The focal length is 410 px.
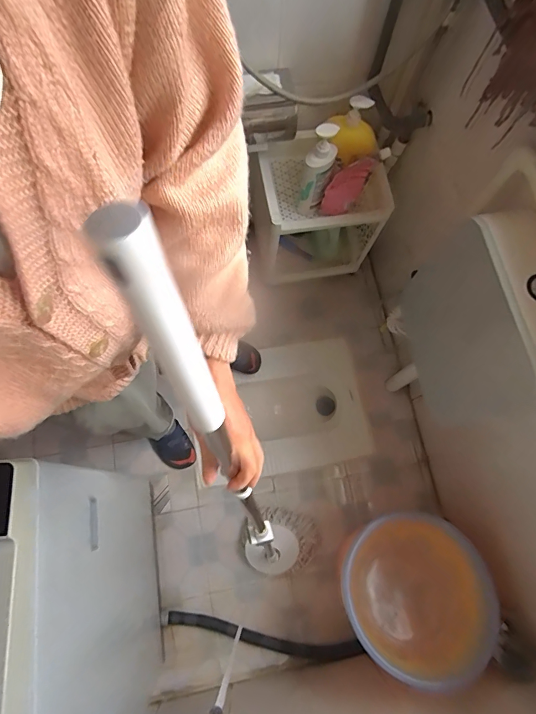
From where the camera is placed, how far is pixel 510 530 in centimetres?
120.1

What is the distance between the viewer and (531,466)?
1201mm

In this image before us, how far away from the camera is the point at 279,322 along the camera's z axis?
142.4 cm

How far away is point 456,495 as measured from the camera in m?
1.306

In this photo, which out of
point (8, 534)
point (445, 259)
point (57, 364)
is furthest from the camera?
point (445, 259)

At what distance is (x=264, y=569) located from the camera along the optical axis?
123.4 centimetres

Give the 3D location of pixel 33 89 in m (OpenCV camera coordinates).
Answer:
(-0.120, -0.137, 0.209)

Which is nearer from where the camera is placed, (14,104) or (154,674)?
(14,104)

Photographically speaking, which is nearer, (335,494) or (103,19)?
(103,19)

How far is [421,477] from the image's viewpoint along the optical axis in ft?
4.487

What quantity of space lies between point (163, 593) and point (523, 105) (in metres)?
1.450

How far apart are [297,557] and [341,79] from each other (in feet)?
4.249

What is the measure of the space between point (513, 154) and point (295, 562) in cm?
115.6

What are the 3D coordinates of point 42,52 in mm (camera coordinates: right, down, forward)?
(-112, -152, 203)

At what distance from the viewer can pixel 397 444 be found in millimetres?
1436

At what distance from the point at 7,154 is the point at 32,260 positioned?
0.231 feet

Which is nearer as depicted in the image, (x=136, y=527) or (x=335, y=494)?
(x=136, y=527)

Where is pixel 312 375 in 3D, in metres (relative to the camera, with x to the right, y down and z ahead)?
(0.171, 0.071, 1.564)

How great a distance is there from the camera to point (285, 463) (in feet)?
4.739

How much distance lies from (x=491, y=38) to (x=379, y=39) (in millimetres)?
306

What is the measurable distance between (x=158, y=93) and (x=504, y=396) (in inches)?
51.23

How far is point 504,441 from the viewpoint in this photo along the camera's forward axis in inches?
49.48

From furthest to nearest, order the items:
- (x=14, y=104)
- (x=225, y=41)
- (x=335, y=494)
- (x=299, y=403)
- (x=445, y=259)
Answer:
(x=299, y=403)
(x=335, y=494)
(x=445, y=259)
(x=225, y=41)
(x=14, y=104)
